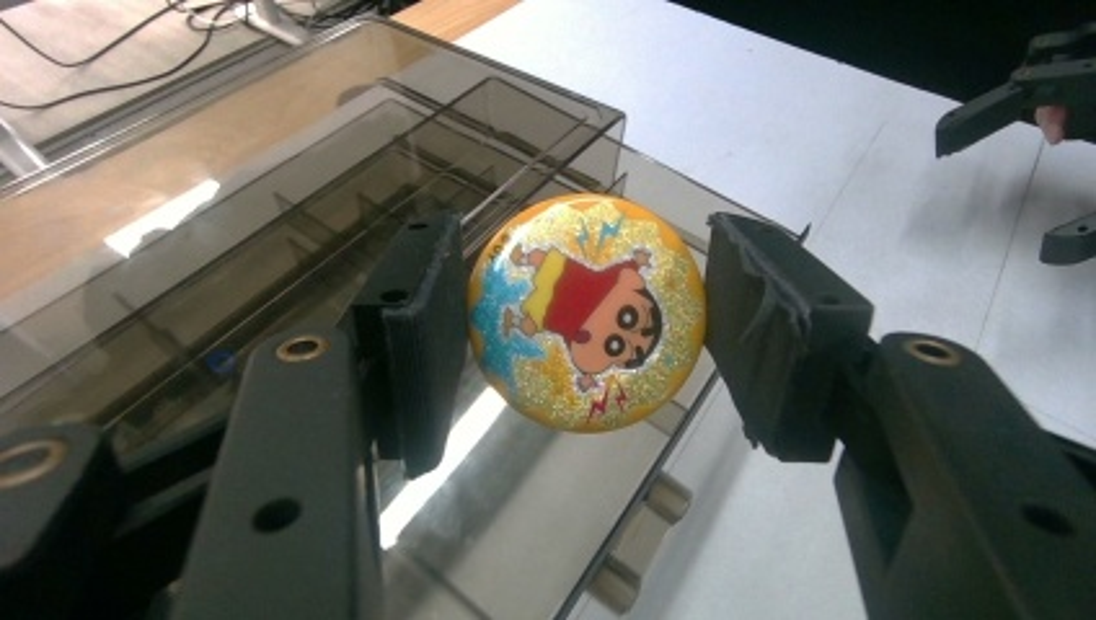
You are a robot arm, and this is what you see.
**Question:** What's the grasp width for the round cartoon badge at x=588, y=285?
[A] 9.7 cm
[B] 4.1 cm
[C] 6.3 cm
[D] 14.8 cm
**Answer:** B

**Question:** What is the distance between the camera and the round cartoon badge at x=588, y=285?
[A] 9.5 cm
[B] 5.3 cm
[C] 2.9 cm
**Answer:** A

